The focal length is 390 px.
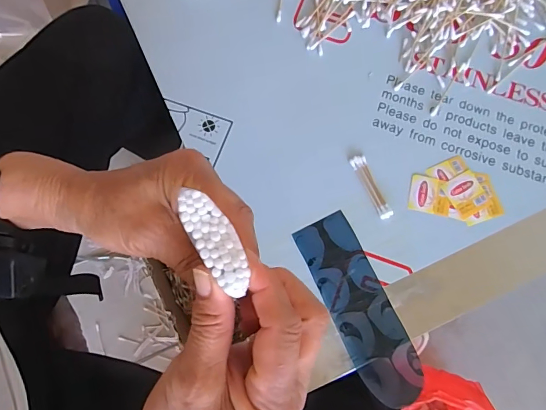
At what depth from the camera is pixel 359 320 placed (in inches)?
15.23

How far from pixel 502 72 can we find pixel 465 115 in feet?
0.231

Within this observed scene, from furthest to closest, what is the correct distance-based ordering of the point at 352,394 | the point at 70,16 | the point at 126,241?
the point at 70,16
the point at 352,394
the point at 126,241

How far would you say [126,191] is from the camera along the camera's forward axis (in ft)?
0.711

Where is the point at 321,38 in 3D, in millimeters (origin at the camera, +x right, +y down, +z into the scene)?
(56, -195, 453)

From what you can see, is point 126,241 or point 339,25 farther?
point 339,25

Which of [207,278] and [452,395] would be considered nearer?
[207,278]

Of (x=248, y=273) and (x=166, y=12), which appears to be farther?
(x=166, y=12)

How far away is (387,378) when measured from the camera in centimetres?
37.4

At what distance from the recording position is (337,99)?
443 millimetres

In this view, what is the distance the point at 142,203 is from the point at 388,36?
371mm

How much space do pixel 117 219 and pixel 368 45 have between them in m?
0.368

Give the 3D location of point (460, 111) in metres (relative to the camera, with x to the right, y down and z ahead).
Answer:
(0.212, -0.105, 0.437)

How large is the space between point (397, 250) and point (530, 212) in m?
0.148

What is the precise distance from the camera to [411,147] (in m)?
0.429

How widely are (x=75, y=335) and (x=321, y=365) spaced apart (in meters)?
0.259

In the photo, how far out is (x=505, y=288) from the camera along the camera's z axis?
1.278 ft

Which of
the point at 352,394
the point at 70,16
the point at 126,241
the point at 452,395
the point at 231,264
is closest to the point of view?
the point at 231,264

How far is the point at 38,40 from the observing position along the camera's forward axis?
0.414 meters

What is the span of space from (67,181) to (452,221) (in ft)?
1.188

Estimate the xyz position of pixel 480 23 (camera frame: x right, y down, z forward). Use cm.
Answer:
(24.0, -21.0, 44.7)

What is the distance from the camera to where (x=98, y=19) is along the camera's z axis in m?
0.438

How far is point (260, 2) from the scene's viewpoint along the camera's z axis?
1.519ft
